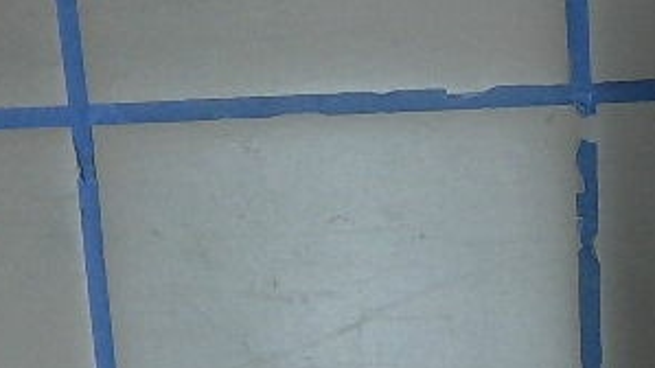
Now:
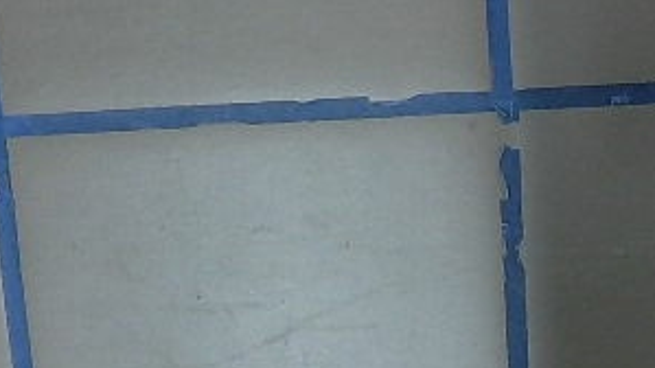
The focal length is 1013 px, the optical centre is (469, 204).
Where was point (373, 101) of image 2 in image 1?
[450, 93]
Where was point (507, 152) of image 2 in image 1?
[583, 145]
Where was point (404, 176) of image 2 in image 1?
[480, 168]
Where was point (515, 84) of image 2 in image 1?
[594, 77]
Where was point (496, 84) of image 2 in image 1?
[574, 77]
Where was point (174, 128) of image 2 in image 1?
[253, 117]
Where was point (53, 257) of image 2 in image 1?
[135, 243]
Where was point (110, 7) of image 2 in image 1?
out of view
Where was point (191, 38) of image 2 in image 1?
[272, 29]
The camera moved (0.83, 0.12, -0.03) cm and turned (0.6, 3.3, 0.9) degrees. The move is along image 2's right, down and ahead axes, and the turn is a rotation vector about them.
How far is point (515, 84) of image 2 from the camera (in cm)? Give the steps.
In image 1: (594, 77)
Lens distortion: small
Corrected for the turn = (594, 77) rotated by (-0.6, -3.3, -0.9) degrees = (533, 87)
Parallax in x = 533 - 515 = 18 px
Pixels from centre = 533 - 469 = 64 px
Depth = (focal length * move right - pixels from centre * move ahead) / parallax = (1013 * 0.83 - 64 * (-0.03)) / 18 = (840.79 - (-1.92)) / 18 = 842.71 / 18 = 46.8 cm
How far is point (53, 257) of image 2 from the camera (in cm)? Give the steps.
In image 1: (135, 243)
Lens distortion: small
Corrected for the turn = (135, 243) rotated by (-0.6, -3.3, -0.9) degrees = (70, 260)
Parallax in x = 70 - 53 = 17 px
Pixels from centre = 70 - 469 = -399 px
Depth = (focal length * move right - pixels from centre * move ahead) / parallax = (1013 * 0.83 - (-399) * (-0.03)) / 17 = (840.79 - 11.97) / 17 = 828.82 / 17 = 48.8 cm
